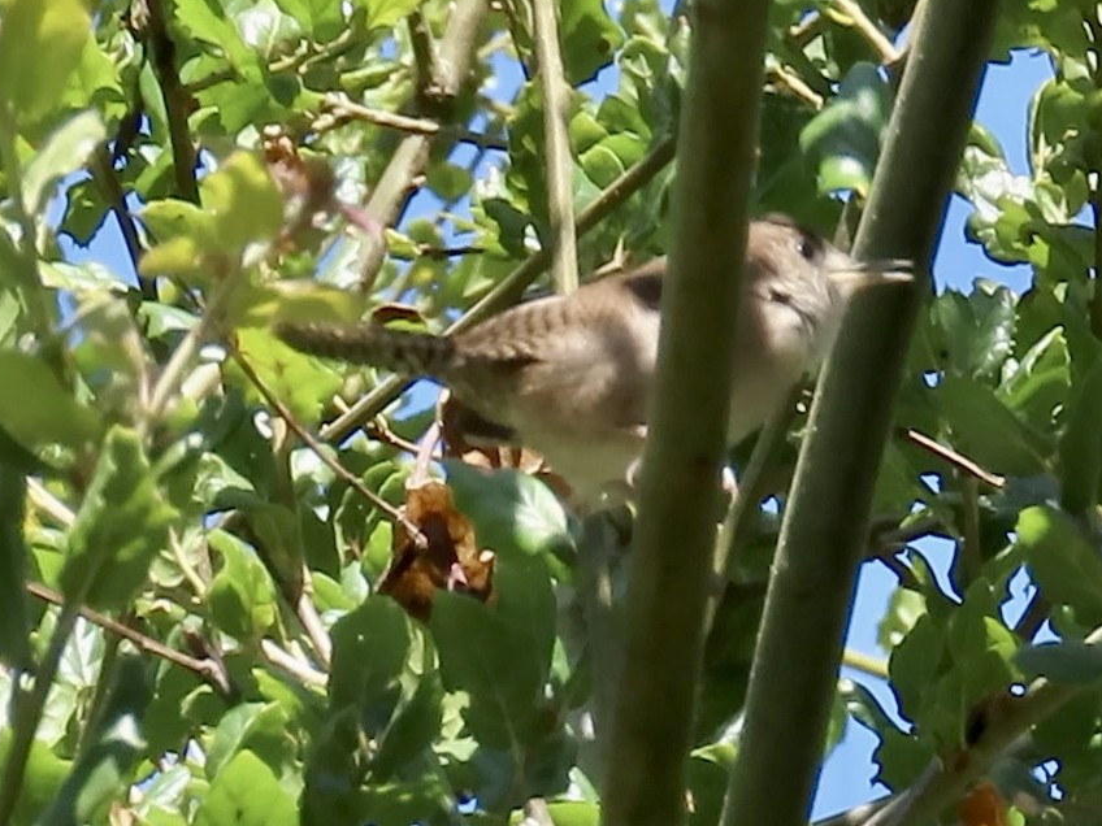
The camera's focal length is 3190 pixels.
| the house wren near (612, 352) width across | 4 cm |
| the house wren near (612, 352) depth | 62 cm |
| max dimension of the house wren near (612, 352) | 12 cm |
